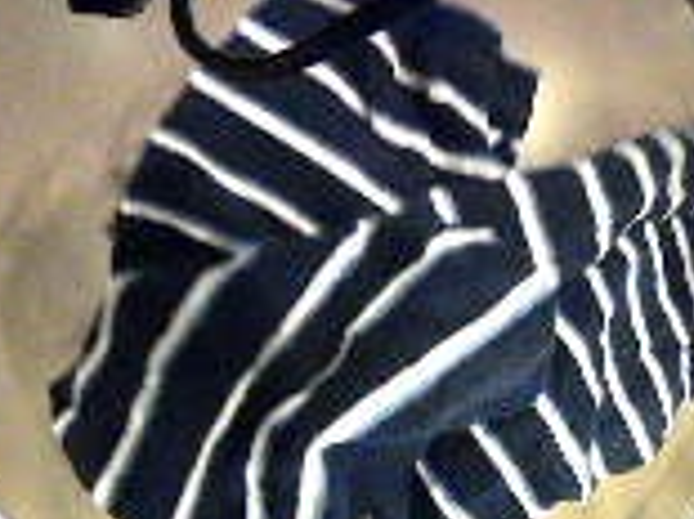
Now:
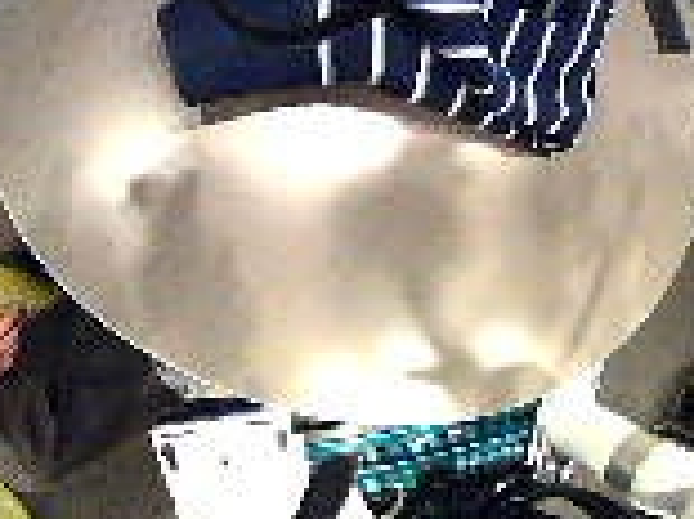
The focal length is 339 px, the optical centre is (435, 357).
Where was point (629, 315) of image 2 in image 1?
out of view
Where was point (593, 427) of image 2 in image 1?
out of view
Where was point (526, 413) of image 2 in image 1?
out of view
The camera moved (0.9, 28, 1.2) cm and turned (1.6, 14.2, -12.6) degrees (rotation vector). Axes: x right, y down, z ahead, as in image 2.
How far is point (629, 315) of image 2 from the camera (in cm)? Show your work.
In image 1: out of view, so can't triangulate
Estimated depth ≈ 41.8 cm
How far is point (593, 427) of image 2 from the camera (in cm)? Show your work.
In image 1: out of view, so can't triangulate
Estimated depth ≈ 43.8 cm
